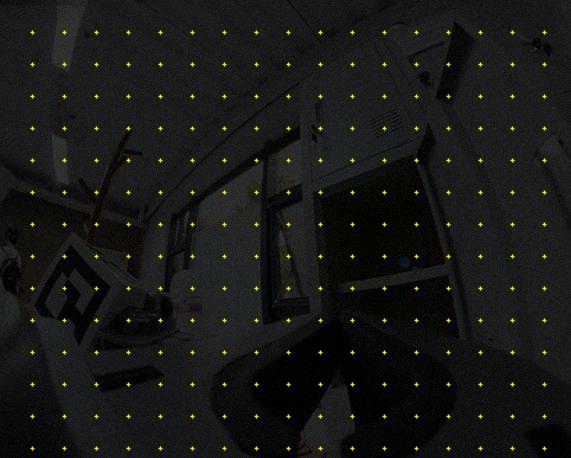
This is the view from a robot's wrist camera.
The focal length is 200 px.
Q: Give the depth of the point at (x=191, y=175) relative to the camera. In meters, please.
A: 2.55m.
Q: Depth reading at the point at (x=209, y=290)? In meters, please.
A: 1.34m.
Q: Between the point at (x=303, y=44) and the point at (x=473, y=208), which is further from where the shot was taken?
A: The point at (x=303, y=44).
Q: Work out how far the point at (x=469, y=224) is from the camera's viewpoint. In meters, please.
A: 0.18m.
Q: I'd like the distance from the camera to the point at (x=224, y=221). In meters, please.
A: 2.31m.
